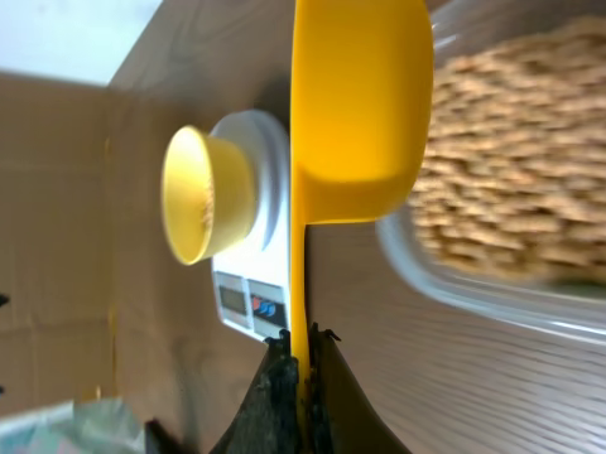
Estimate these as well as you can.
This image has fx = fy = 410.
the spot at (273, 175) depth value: 34 cm
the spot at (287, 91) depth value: 38 cm
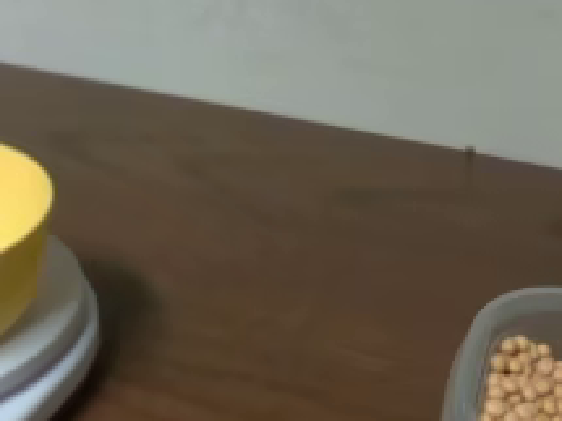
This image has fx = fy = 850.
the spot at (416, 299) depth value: 44 cm
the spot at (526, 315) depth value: 31 cm
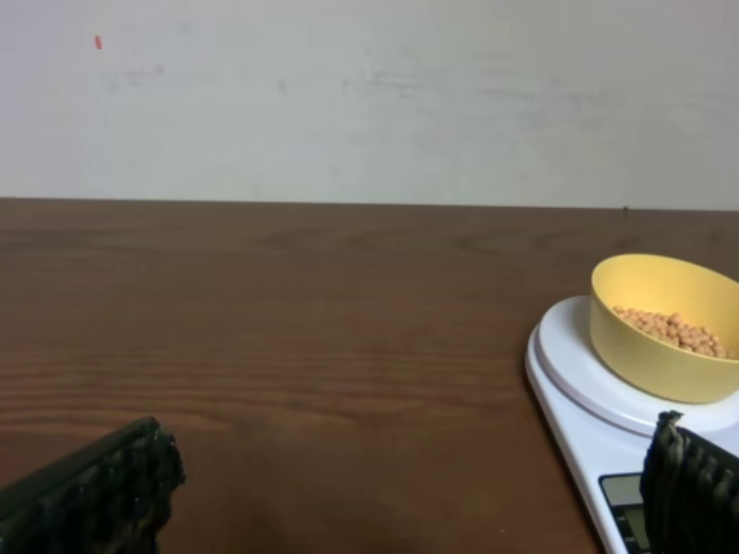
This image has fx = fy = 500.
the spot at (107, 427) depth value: 31 cm
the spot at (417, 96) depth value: 56 cm
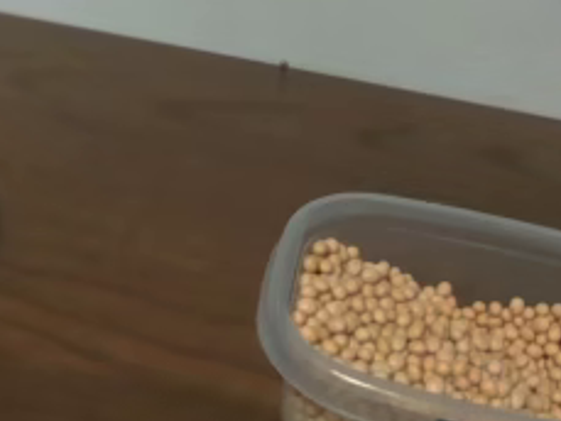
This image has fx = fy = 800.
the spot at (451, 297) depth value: 34 cm
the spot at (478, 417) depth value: 24 cm
